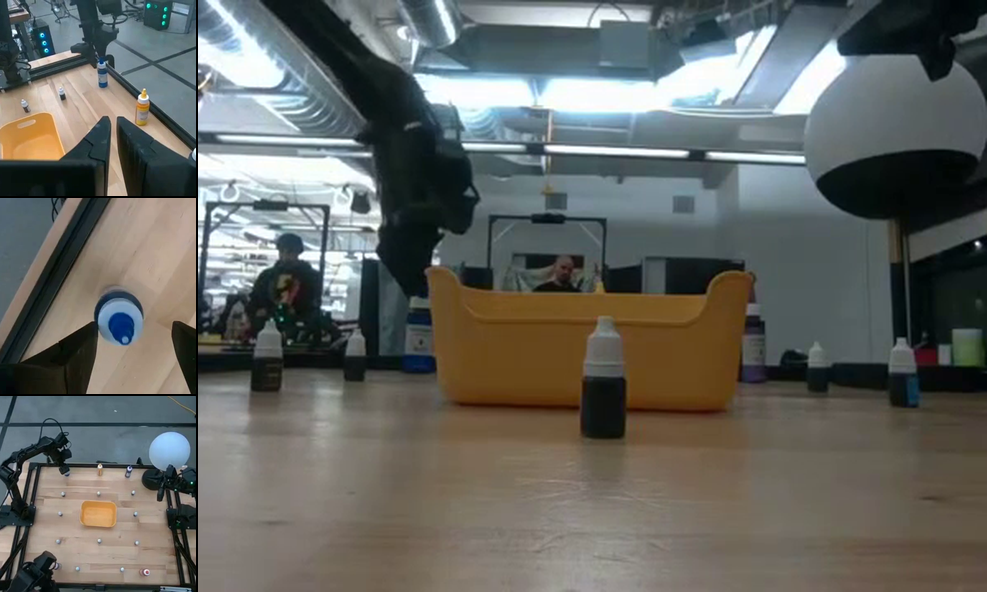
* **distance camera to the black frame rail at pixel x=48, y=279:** 17.7 centimeters.
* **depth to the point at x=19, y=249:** 87.6 centimeters.
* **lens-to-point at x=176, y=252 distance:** 18.1 centimeters.
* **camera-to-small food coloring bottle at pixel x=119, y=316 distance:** 9.4 centimeters.
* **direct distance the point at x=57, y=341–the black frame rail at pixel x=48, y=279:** 6.9 centimeters.
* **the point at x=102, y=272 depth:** 18.7 centimeters.
